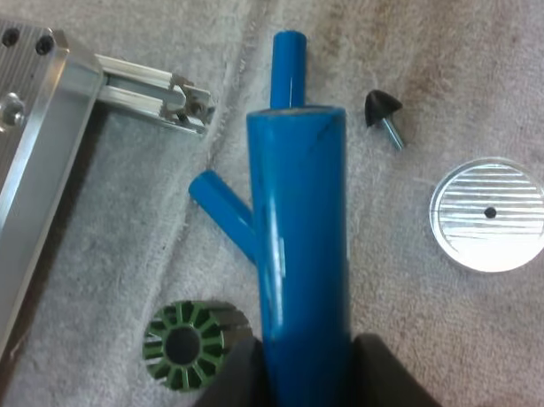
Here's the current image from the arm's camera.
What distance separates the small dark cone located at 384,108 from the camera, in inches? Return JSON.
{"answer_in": 10}
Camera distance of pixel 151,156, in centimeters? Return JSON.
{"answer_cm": 31}
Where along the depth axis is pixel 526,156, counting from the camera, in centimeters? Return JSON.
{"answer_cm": 26}
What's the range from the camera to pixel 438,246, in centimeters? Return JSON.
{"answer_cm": 26}
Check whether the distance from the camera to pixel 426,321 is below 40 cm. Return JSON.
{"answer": true}
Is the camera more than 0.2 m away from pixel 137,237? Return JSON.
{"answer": true}
